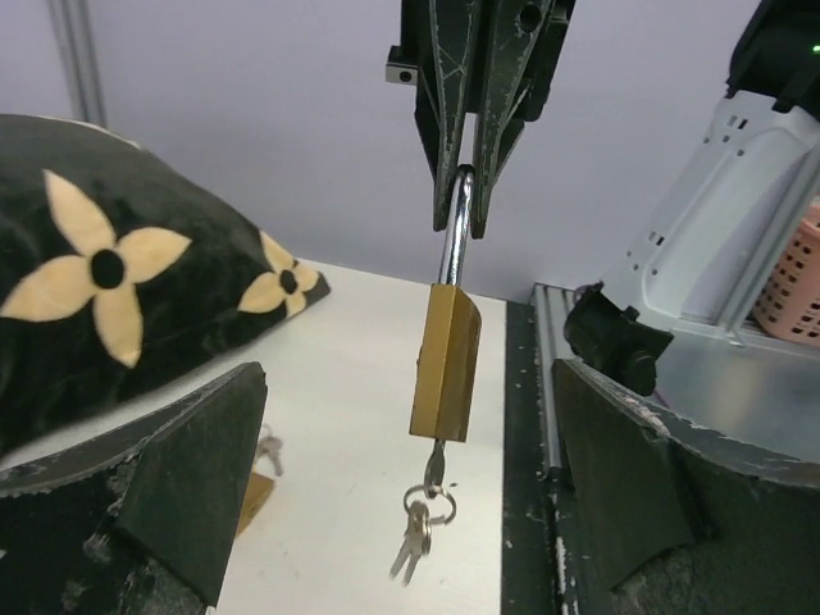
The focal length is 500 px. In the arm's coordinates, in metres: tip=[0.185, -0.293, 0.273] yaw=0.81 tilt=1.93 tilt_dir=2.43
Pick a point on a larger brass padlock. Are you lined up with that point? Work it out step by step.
Larger brass padlock: pixel (449, 355)
Spot straight below the gripper: (406, 400)
Gap right in the image ≈ 0.014 m
Gap up in the image ≈ 0.012 m
Image right, in the arm's axes = (cos(yaw), sin(yaw)) = (cos(0.81), sin(0.81)) = (0.689, 0.724)
Image up, in the arm's axes = (-sin(yaw), cos(yaw)) = (-0.724, 0.689)
Move = gap right × image right + gap up × image up = 0.014 × (0.689, 0.724) + 0.012 × (-0.724, 0.689) = (0.001, 0.018) m
Target = tip + move = (0.185, -0.293) + (0.001, 0.018) = (0.186, -0.275) m
Length of the move = √(0.001² + 0.018²) = 0.018 m
Lined up (within 0.02 m)? 0.018 < 0.02, so yes
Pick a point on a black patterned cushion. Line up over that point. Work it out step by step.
Black patterned cushion: pixel (135, 276)
Spot straight below the gripper: (406, 400)
Gap right in the image ≈ -0.234 m
Gap up in the image ≈ 0.277 m
Image right, in the arm's axes = (cos(yaw), sin(yaw)) = (cos(0.81), sin(0.81)) = (0.689, 0.724)
Image up, in the arm's axes = (-sin(yaw), cos(yaw)) = (-0.724, 0.689)
Move = gap right × image right + gap up × image up = -0.234 × (0.689, 0.724) + 0.277 × (-0.724, 0.689) = (-0.362, 0.021) m
Target = tip + move = (0.185, -0.293) + (-0.362, 0.021) = (-0.177, -0.272) m
Length of the move = √((-0.362)² + 0.021²) = 0.363 m
Lined up before the move (within 0.02 m)? 0.363 ≥ 0.02, so no
